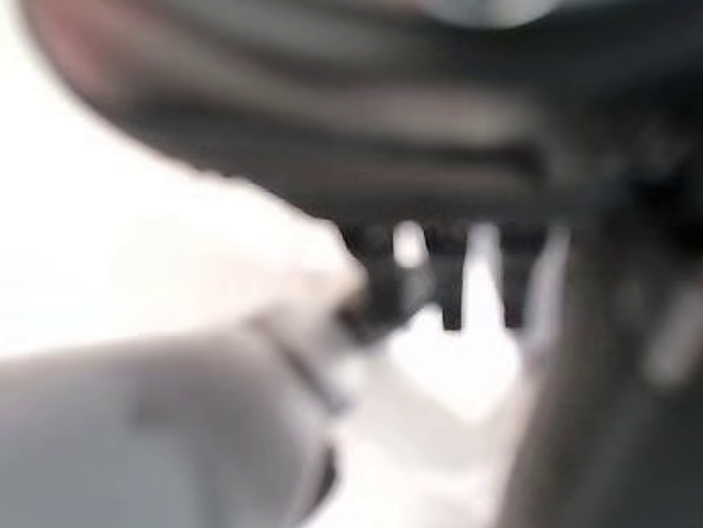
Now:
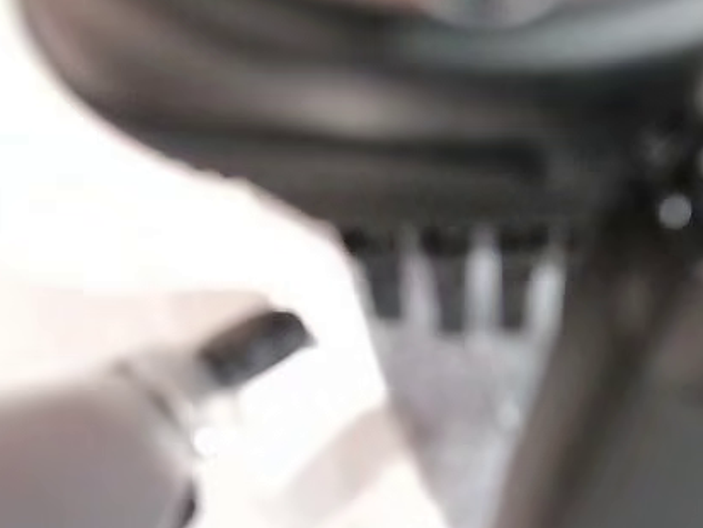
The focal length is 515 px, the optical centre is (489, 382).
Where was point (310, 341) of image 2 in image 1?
hidden
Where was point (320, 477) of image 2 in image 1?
[452, 436]
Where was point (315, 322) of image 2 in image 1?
hidden
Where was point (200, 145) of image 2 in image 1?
on the gripper
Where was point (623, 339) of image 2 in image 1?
on the gripper
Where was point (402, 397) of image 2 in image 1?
[533, 351]
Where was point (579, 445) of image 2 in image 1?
on the gripper
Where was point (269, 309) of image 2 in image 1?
hidden
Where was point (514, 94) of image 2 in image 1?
on the gripper
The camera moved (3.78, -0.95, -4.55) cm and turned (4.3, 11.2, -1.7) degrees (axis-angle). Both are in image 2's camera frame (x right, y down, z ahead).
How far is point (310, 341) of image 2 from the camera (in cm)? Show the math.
In image 1: hidden, so can't triangulate
Estimated depth ~ 51.8 cm
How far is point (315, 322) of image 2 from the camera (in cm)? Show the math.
In image 1: hidden, so can't triangulate
Estimated depth ~ 52.8 cm
